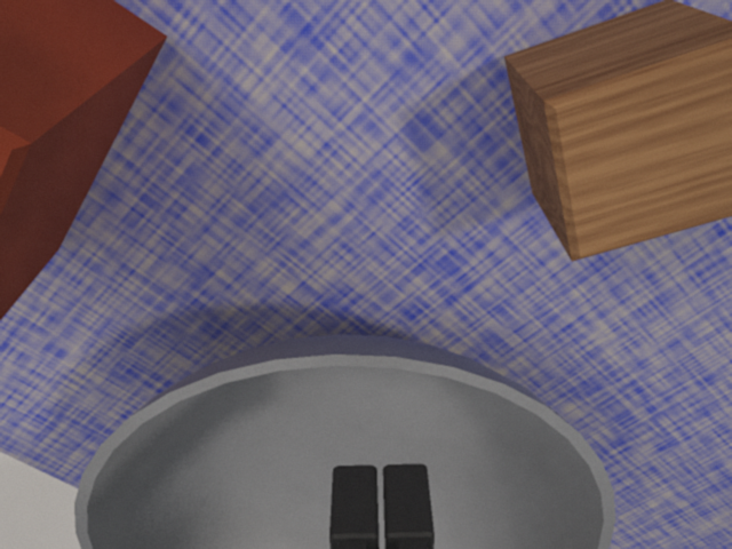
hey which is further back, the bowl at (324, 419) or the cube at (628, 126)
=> The bowl lies farther out.
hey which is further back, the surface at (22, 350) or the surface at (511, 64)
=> The surface at (22, 350) lies farther out.
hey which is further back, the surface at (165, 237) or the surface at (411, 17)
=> The surface at (165, 237) lies farther out.
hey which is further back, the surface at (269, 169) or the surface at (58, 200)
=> The surface at (269, 169) lies farther out.
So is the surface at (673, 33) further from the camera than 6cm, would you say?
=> yep
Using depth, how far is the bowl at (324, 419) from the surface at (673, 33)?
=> The distance is about 13.1cm.
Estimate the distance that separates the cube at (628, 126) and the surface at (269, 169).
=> approx 7.6cm
